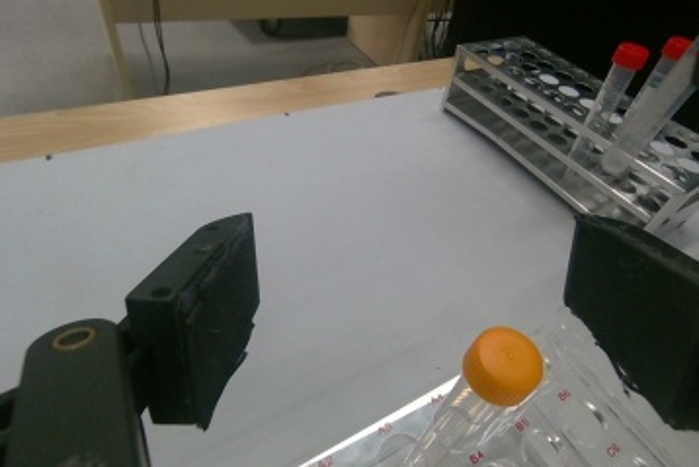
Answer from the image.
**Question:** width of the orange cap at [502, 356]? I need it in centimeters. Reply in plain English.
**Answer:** A gripper closing on the orange cap at [502, 356] needs an opening of about 2.2 cm.

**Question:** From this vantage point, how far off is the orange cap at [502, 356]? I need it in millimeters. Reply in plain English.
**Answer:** The depth of the orange cap at [502, 356] is 122 mm.

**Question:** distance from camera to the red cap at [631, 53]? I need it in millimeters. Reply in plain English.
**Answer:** In this image, the depth of the red cap at [631, 53] is roughly 296 mm.

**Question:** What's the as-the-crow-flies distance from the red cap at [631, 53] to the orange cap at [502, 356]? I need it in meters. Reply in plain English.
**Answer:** The direct distance between the red cap at [631, 53] and the orange cap at [502, 356] works out to 0.280 m.

